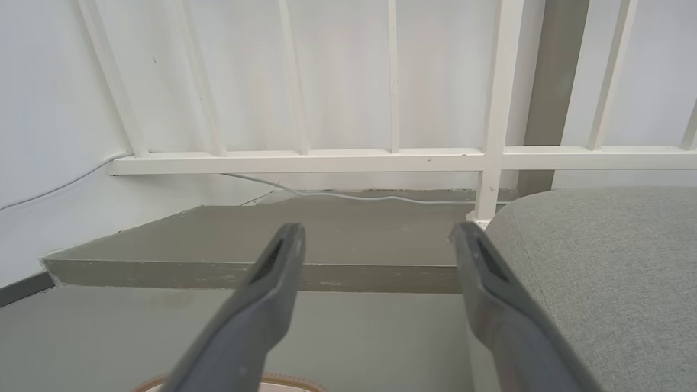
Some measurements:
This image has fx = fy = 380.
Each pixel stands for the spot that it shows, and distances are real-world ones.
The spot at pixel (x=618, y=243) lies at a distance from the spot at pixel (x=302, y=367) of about 52 cm.
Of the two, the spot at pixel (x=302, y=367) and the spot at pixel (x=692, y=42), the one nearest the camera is the spot at pixel (x=302, y=367).
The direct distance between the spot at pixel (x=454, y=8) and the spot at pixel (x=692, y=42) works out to 52 cm.
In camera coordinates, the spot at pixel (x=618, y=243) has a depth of 34 cm.
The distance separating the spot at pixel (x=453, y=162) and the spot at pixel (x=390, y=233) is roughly 22 cm.
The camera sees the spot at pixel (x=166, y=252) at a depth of 87 cm.
